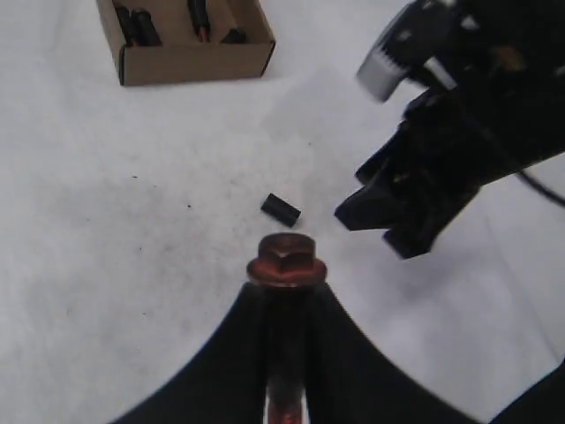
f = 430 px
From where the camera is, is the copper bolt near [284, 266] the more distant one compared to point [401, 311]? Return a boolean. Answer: False
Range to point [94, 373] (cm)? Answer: It's roughly 30.3 cm from the lens.
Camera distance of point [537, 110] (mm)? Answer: 231 mm.
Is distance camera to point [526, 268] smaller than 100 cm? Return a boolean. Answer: True
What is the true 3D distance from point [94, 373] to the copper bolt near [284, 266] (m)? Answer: Looks like 0.260 m.
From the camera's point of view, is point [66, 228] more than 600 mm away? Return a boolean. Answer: False
